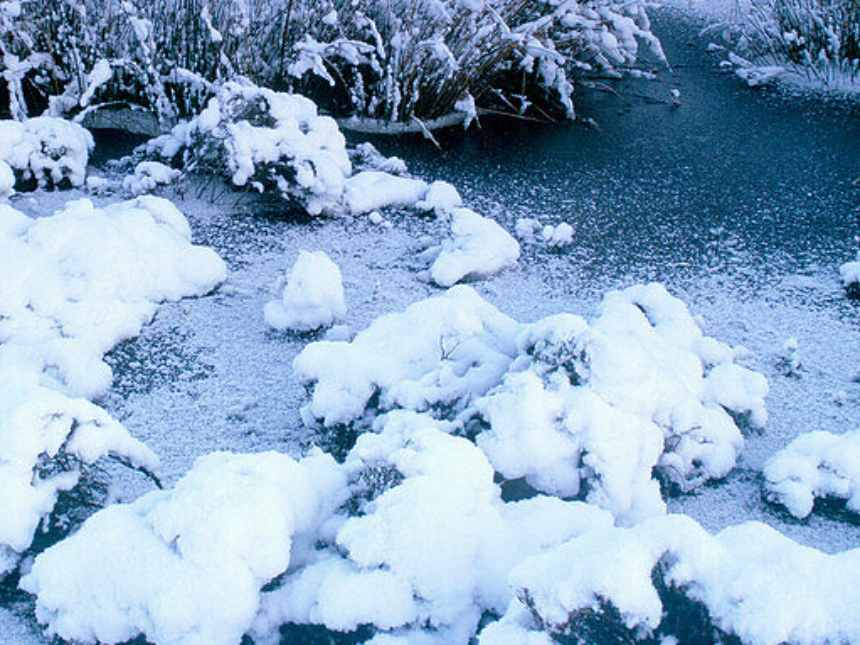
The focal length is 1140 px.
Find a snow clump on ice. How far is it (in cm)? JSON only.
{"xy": [554, 391], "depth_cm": 185.3}
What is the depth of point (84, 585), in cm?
167.5
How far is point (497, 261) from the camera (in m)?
2.53
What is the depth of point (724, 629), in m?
1.49
